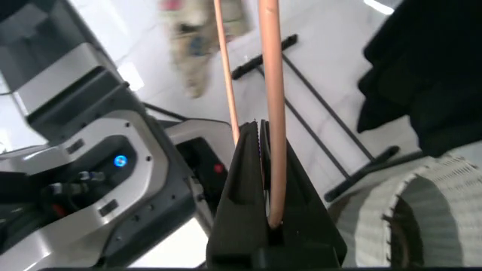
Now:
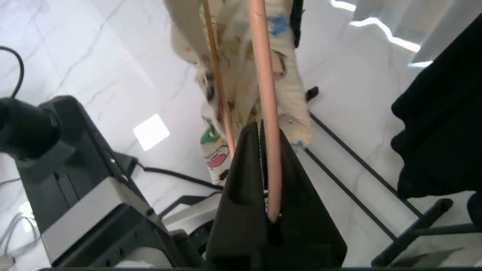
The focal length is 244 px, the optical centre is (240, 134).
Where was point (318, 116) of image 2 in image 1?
[294, 62]
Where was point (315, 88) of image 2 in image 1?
[295, 36]
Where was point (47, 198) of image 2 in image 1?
[17, 61]
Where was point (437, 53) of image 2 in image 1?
hidden
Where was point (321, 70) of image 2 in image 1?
[302, 19]
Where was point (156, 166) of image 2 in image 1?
hidden
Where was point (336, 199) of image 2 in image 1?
[301, 140]
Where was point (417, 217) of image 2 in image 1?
[369, 160]
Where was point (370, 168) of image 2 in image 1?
[336, 115]
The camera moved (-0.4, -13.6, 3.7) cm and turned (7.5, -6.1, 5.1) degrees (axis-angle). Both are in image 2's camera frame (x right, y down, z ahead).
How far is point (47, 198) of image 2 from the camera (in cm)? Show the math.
Same point in image 1: (17, 61)
Lens distortion: small
With the camera's turn undone = (17, 61) rotated by (-7.5, 6.1, -5.1) degrees = (61, 116)
Shift in y = 116 − 198 = -82 px
Pixels from centre = 116 − 134 = -18 px
Depth = (focal length × move down − pixels from centre × move ahead) ÷ shift = (244 × (-13.6) − (-18) × 3.7) ÷ (-82) = (-3318.4 − (-66.6)) ÷ (-82) = -3251.8 ÷ (-82) = 39.7 cm
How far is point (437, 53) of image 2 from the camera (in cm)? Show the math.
Same point in image 1: hidden, so can't triangulate
Estimated depth ≈ 111.7 cm
